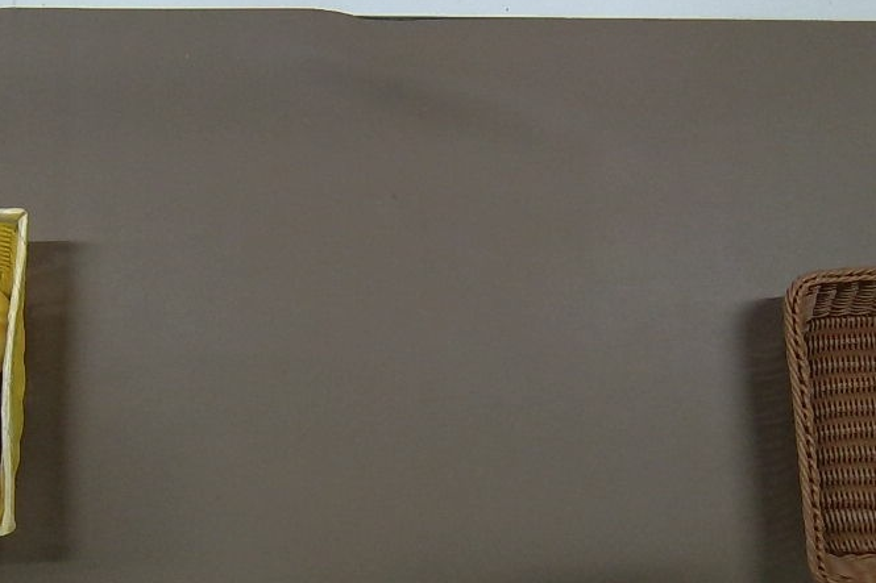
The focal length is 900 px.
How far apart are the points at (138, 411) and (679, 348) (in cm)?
53.0
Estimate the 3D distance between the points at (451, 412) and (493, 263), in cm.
15.4
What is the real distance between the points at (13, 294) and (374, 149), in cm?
37.3
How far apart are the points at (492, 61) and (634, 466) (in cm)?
43.2
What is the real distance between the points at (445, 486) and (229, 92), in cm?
45.4
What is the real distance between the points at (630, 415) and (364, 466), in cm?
26.4
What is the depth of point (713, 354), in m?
0.887
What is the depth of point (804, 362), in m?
0.833
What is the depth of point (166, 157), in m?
0.903
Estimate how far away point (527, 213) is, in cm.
90.1
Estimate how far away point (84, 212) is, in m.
0.895
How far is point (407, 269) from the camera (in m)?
0.894
